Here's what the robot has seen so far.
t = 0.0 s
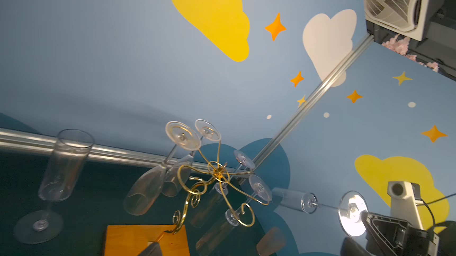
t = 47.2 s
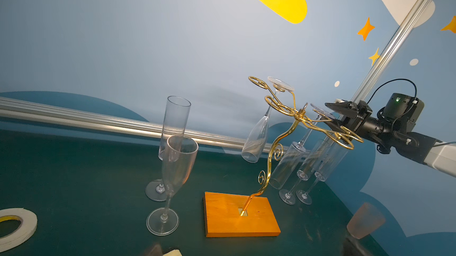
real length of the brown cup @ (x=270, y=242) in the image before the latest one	5 inches.
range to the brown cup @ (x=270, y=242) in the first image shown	28 inches.
